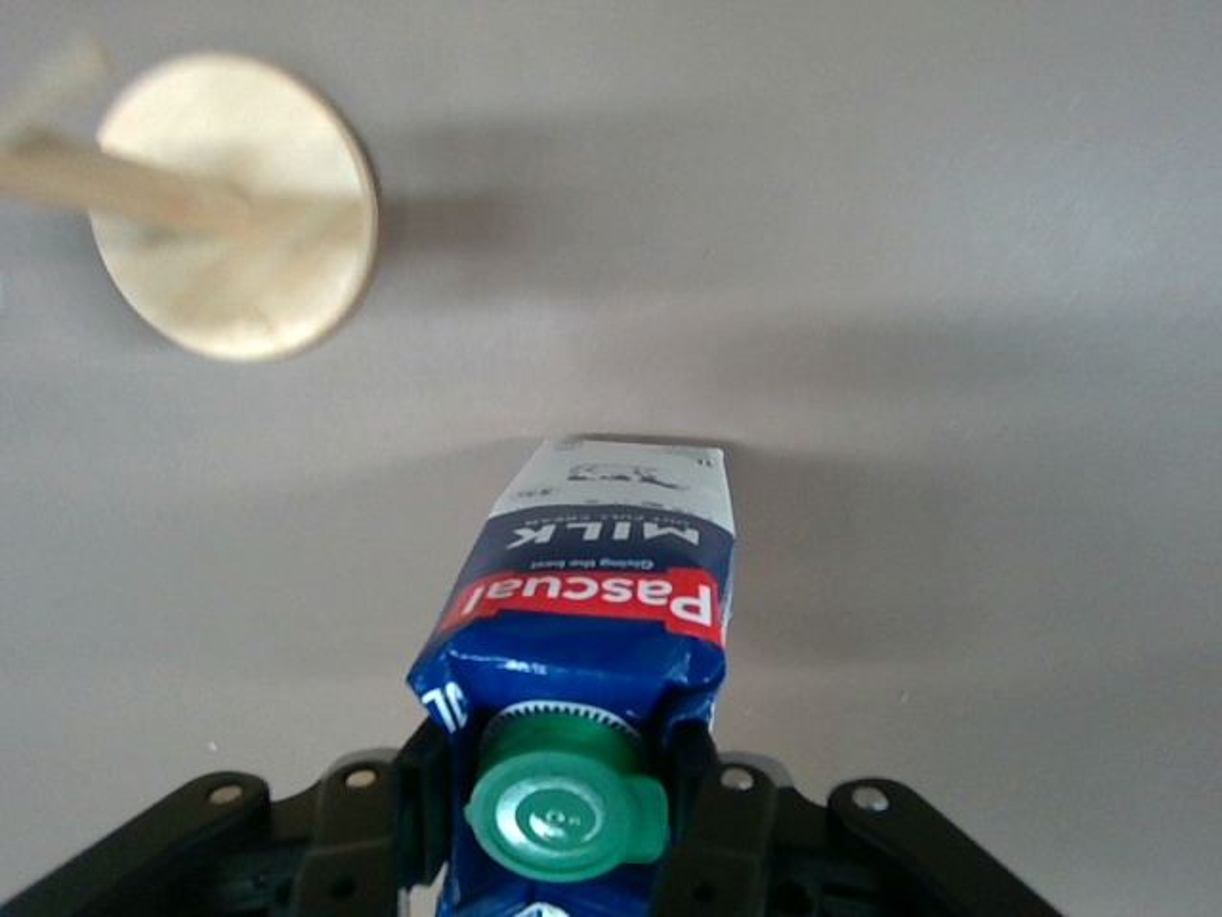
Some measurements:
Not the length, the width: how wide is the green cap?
About 1.3 in.
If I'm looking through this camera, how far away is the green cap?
About 5.0 in.
